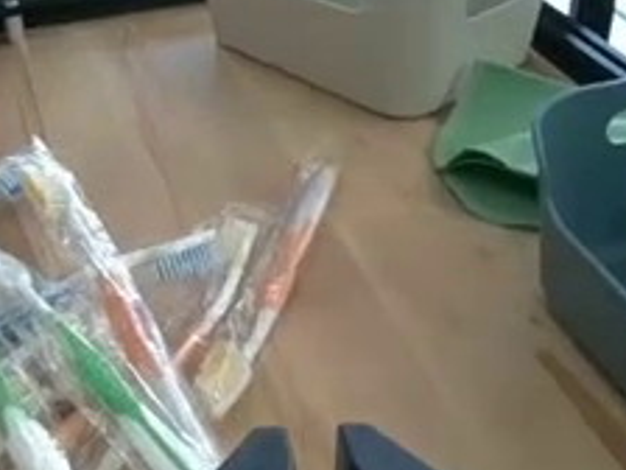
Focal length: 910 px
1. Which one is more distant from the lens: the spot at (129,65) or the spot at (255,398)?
the spot at (129,65)
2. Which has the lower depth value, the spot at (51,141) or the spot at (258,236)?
the spot at (258,236)
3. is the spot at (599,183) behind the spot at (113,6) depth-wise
no
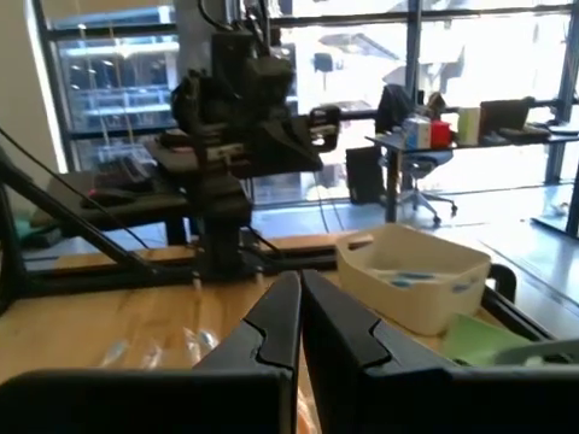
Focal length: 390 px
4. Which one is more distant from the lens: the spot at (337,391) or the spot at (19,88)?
the spot at (19,88)
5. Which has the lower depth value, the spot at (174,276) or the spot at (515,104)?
the spot at (174,276)
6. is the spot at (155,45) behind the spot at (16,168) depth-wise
yes
